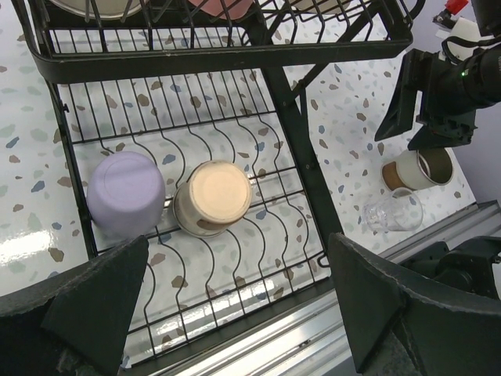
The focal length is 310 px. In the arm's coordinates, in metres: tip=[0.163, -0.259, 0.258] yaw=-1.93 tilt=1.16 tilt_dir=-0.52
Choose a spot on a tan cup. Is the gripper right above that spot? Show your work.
Tan cup: pixel (213, 200)
Spot straight below the gripper: (174, 266)
Error right in the image ≈ 0.018 m
Error up in the image ≈ 0.057 m
Image right, in the arm's axes = (cos(yaw), sin(yaw)) = (cos(-1.93), sin(-1.93)) = (-0.352, -0.936)
Image up, in the arm's axes = (-sin(yaw), cos(yaw)) = (0.936, -0.352)
Move = error right × image right + error up × image up = 0.018 × (-0.352, -0.936) + 0.057 × (0.936, -0.352) = (0.047, -0.037) m
Target = tip + move = (0.163, -0.259) + (0.047, -0.037) = (0.210, -0.296) m
Length of the move = √(0.047² + (-0.037)²) = 0.060 m
Lined up (within 0.02 m)? 0.060 ≥ 0.02, so no
